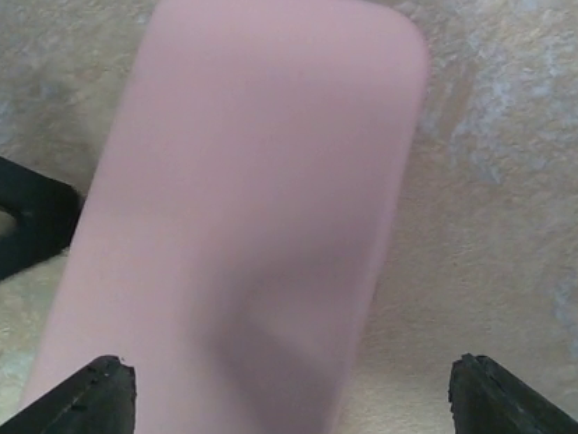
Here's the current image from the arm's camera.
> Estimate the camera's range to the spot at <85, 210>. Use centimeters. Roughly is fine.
13 centimeters.
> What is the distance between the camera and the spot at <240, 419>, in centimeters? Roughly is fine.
11 centimeters.
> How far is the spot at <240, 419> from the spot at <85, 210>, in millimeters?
59 millimeters.
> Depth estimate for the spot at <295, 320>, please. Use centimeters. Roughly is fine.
12 centimeters.
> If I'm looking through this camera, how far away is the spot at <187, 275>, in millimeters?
119 millimeters.
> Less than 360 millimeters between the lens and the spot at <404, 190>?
Yes.
